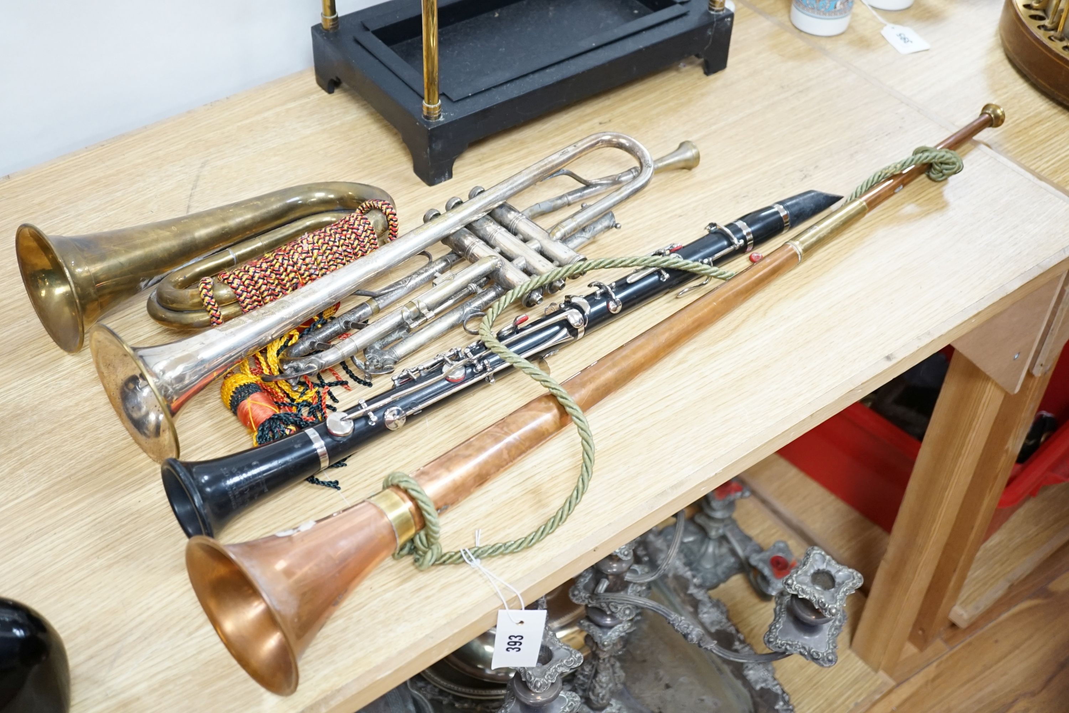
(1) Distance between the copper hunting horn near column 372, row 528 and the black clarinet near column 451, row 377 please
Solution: 0.20 m.
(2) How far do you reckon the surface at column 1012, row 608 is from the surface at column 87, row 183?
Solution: 1.24 m.
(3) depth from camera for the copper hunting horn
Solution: 1.13 m.
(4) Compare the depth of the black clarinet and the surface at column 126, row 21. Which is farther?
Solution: The surface at column 126, row 21.
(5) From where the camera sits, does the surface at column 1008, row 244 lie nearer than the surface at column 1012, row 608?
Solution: Yes.
